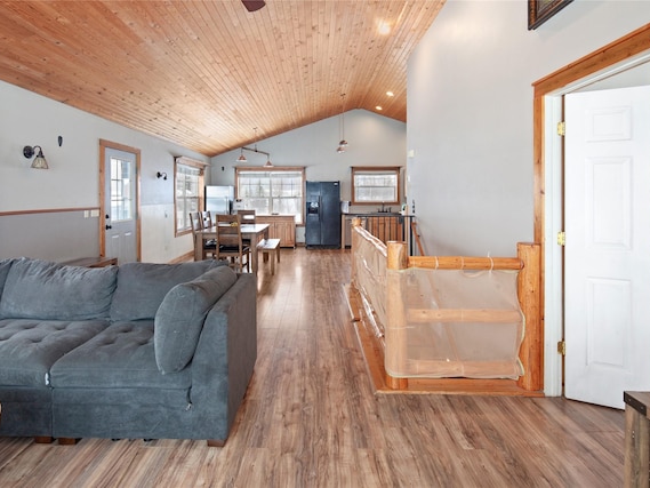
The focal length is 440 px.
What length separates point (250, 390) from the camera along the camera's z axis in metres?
2.87

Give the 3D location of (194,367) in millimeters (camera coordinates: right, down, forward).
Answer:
(-643, 608, 2152)

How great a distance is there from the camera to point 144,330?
2.59 metres

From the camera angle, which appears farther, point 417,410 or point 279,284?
point 279,284

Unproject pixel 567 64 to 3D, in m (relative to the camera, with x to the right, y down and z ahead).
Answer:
(1.38, -1.03, 2.57)

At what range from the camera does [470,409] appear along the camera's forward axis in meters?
2.65

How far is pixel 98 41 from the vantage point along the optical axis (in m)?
3.72

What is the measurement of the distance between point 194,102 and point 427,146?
334 cm

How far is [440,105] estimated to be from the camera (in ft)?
16.5

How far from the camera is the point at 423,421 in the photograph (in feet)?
8.23

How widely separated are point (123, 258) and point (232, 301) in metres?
4.72

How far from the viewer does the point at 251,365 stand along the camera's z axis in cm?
300

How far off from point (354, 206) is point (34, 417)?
10.2m

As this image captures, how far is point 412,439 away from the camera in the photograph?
2.30 meters

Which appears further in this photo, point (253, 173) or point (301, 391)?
point (253, 173)

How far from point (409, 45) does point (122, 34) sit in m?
3.96

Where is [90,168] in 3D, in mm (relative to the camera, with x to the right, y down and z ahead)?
(-2939, -946, 5434)

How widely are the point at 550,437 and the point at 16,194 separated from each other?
15.3 ft

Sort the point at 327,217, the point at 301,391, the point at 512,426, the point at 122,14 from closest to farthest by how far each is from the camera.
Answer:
1. the point at 512,426
2. the point at 301,391
3. the point at 122,14
4. the point at 327,217

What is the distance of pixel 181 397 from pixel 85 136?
4358 millimetres

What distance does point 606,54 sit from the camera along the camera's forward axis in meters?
2.23

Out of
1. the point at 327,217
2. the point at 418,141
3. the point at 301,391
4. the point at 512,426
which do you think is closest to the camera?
the point at 512,426

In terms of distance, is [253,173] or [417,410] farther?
[253,173]
